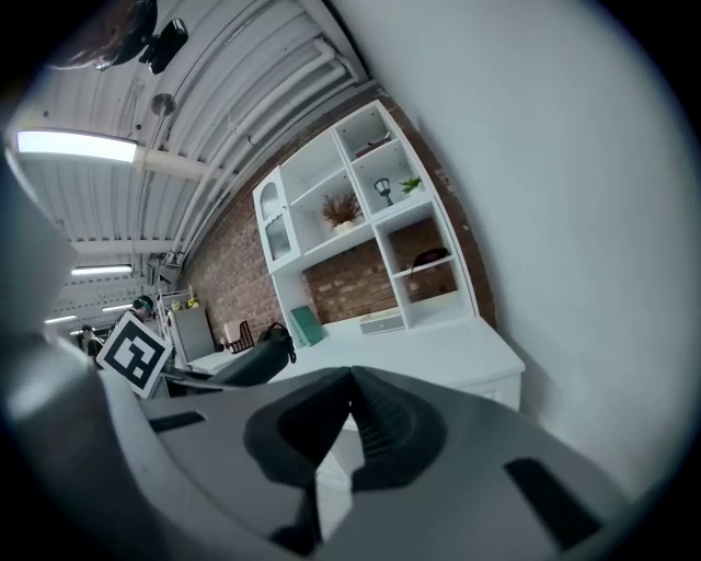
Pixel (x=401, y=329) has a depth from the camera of 744 mm.
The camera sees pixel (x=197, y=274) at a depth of 2300 mm.
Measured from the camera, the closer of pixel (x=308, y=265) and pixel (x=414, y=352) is pixel (x=414, y=352).
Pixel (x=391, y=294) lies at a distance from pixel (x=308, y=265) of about 581 mm.
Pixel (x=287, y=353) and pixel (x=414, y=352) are 406 mm apart.
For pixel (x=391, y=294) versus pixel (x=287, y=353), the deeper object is pixel (x=391, y=294).
